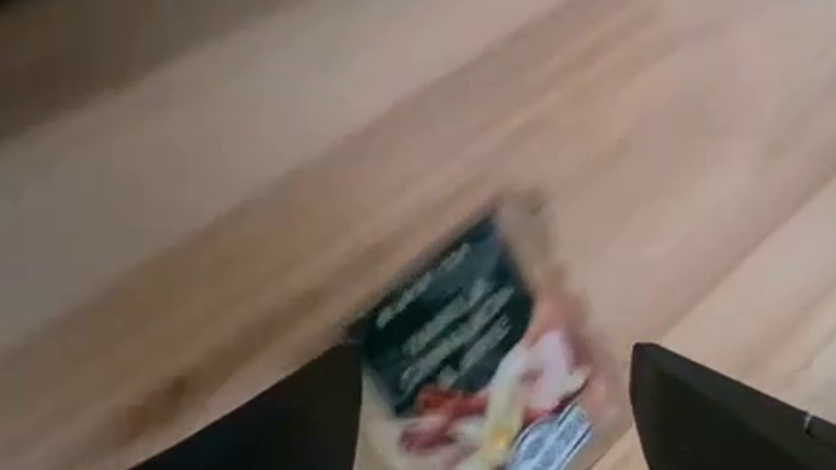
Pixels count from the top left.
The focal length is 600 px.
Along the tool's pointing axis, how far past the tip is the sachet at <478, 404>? 0.8 inches
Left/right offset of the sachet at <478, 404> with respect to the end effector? Left 0.1 inches
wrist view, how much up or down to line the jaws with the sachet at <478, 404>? Down 0.7 inches
